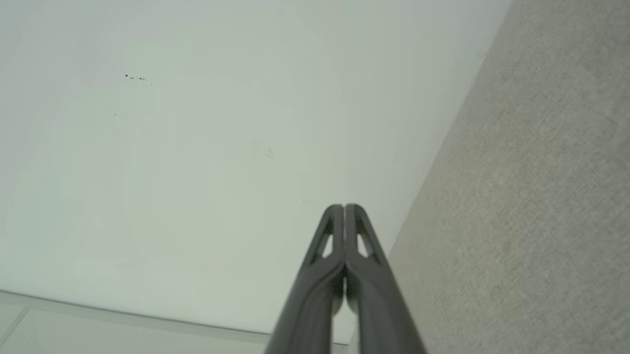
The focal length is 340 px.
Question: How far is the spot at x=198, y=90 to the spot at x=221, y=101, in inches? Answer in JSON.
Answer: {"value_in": 1.7}

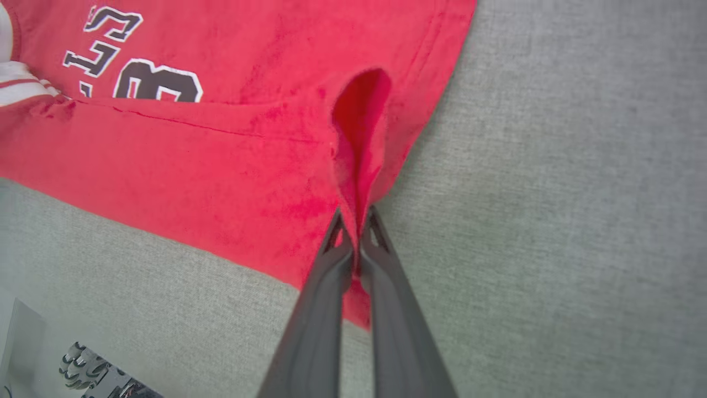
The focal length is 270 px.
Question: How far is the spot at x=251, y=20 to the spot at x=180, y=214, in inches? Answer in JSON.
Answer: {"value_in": 4.9}

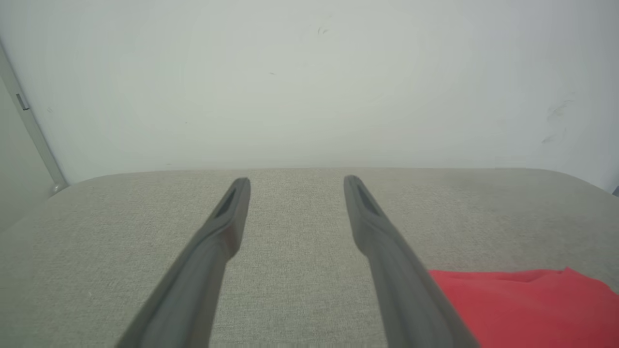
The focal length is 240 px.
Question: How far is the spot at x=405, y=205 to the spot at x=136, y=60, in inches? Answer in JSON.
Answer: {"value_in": 23.9}

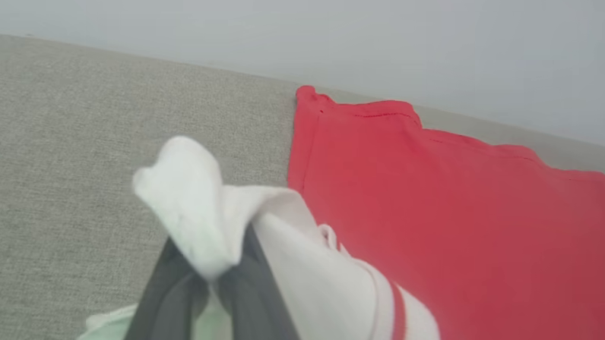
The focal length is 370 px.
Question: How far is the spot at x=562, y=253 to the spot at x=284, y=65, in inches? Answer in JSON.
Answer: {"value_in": 16.5}

